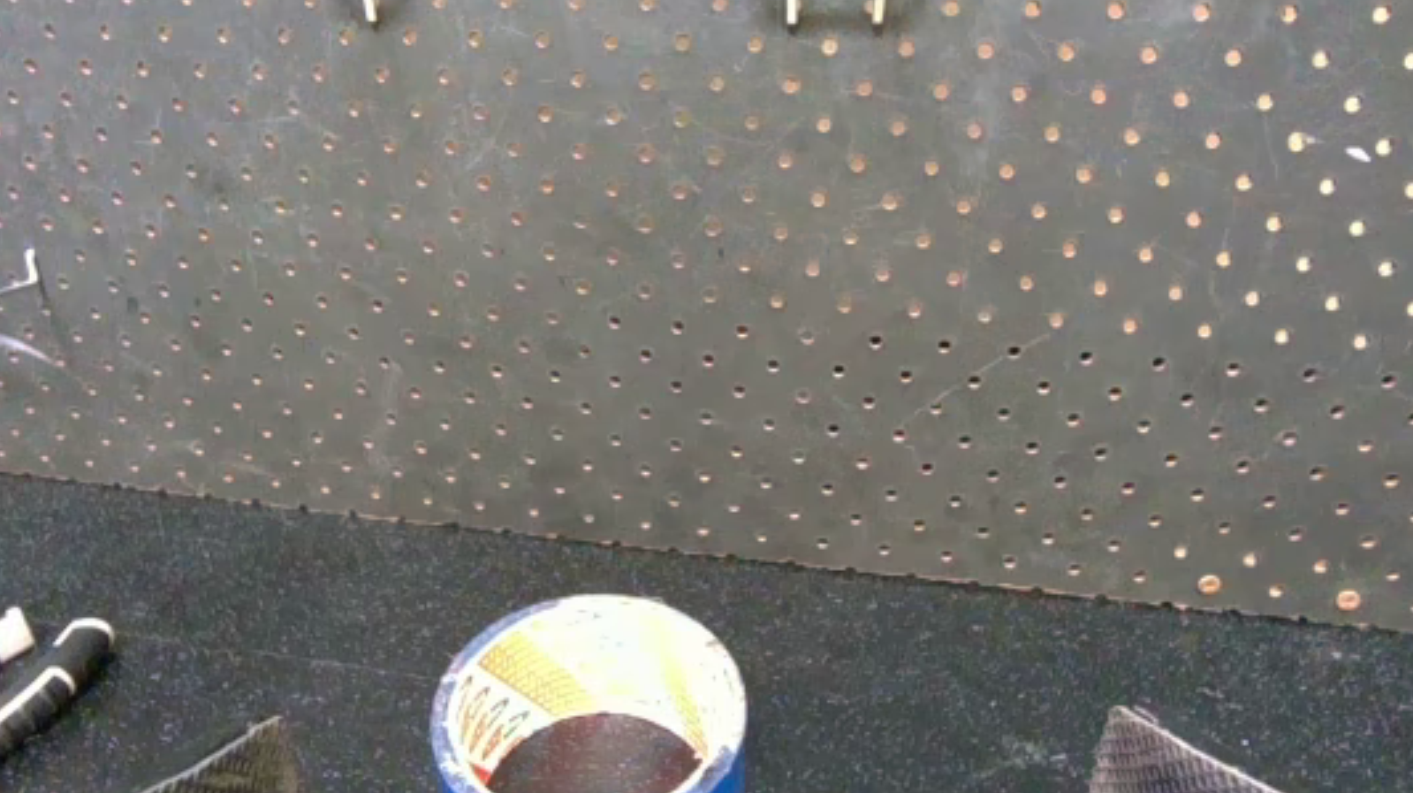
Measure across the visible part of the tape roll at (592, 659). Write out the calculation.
Real size: about 7.9 cm
Opposite edges: (436, 762), (740, 762)
Apparent size = 740 - 436 = 304 px
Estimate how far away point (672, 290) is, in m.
0.336
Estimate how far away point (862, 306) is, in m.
0.324
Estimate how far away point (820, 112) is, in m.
0.300
